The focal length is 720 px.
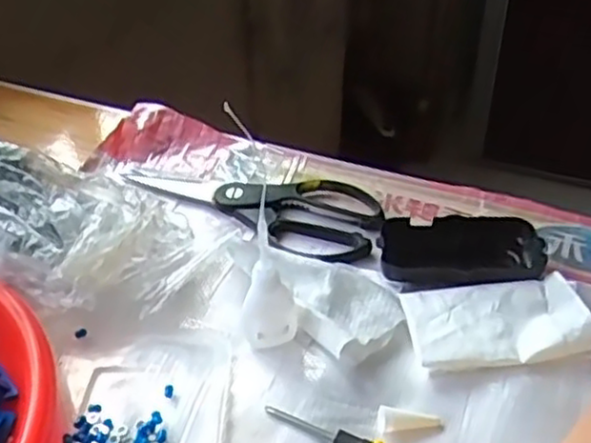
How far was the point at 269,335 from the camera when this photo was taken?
0.462 m

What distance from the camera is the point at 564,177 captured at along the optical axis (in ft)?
6.450

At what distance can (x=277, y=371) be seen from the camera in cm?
45.5

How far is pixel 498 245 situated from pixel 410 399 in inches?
6.04

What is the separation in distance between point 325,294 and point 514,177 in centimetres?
154.1

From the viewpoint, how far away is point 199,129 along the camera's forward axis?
0.661m

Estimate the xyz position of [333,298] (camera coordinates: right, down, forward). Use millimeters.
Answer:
(25, 51, 484)

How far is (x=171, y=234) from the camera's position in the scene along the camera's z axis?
1.702 ft

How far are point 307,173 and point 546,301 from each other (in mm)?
222

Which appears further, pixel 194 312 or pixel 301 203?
pixel 301 203

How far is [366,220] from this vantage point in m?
0.559

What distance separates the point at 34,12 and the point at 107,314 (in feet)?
5.115

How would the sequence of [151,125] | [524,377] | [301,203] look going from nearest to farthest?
1. [524,377]
2. [301,203]
3. [151,125]

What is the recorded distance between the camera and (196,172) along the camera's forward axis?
2.062ft

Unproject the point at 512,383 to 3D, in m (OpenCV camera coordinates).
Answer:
(0.132, 0.099, 0.450)

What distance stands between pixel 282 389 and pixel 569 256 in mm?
250

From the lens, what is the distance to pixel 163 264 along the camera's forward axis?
48.0cm

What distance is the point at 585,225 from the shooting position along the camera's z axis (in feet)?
1.891

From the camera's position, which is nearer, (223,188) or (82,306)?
(82,306)

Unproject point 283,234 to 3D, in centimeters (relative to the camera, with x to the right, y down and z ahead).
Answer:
(-0.9, 1.0, 55.4)

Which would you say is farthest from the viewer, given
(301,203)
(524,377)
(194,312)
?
(301,203)

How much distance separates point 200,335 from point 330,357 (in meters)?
0.085
